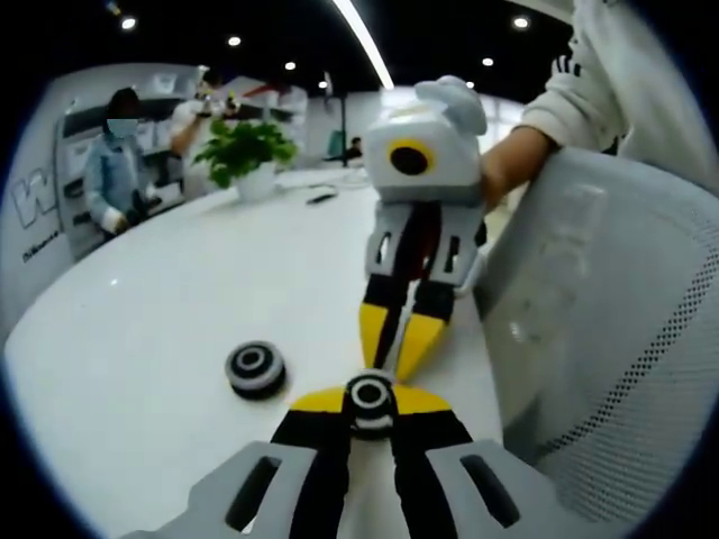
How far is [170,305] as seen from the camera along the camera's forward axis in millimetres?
213

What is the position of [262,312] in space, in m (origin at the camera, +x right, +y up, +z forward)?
(-0.099, -0.036, 0.213)

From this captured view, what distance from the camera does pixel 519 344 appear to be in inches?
6.83

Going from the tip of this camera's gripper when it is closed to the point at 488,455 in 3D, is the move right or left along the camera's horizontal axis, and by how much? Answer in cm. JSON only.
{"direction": "right", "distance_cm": 3.2}

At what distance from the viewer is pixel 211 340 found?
0.571 feet

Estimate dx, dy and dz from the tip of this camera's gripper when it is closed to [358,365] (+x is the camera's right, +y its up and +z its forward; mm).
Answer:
(-8, -6, 47)

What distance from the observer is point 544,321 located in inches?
6.22

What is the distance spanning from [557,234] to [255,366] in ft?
0.883

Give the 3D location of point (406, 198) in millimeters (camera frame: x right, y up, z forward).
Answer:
(29, 55, 164)

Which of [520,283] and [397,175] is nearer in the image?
[397,175]

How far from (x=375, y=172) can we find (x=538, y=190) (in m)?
0.188

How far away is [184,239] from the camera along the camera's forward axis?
1.386ft

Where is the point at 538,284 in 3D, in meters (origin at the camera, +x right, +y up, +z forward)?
(0.160, -0.009, 0.178)

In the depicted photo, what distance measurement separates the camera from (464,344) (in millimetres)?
177

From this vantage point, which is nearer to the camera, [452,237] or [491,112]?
[452,237]

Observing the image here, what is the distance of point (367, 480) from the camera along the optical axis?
0.293 ft

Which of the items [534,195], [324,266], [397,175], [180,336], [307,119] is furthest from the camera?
[307,119]

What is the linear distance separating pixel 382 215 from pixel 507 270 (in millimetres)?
151

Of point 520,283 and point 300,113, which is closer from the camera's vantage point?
point 520,283

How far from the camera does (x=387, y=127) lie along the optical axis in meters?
0.117

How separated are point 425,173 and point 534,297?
0.495 ft

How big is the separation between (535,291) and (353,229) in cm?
31.2

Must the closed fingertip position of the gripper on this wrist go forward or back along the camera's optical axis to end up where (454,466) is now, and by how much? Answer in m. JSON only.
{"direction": "back", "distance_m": 0.070}

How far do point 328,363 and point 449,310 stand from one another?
0.093 m

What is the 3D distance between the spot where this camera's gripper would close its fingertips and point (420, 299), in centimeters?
5.8

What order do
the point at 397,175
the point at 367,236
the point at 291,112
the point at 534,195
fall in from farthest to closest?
the point at 291,112 → the point at 367,236 → the point at 534,195 → the point at 397,175

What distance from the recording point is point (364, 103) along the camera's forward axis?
4.259 meters
